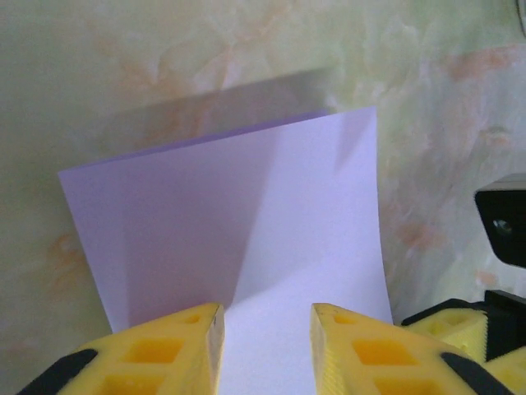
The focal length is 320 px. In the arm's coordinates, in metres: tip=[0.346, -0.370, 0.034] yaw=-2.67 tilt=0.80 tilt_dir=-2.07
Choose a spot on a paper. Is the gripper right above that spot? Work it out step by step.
Paper: pixel (256, 222)
Where the gripper would land: (238, 284)
Offset right in the image ≈ 0.006 m
Offset up in the image ≈ 0.021 m
Image right, in the arm's axes = (cos(yaw), sin(yaw)) = (cos(-2.67), sin(-2.67)) = (-0.891, -0.454)
Image up, in the arm's axes = (-sin(yaw), cos(yaw)) = (0.454, -0.891)
Move = offset right × image right + offset up × image up = 0.006 × (-0.891, -0.454) + 0.021 × (0.454, -0.891) = (0.004, -0.021) m
Goal = tip + move = (0.346, -0.370) + (0.004, -0.021) = (0.350, -0.391) m
Distance to move = √(0.004² + (-0.021)²) = 0.021 m
Lined up (within 0.02 m)? 0.021 ≥ 0.02, so no
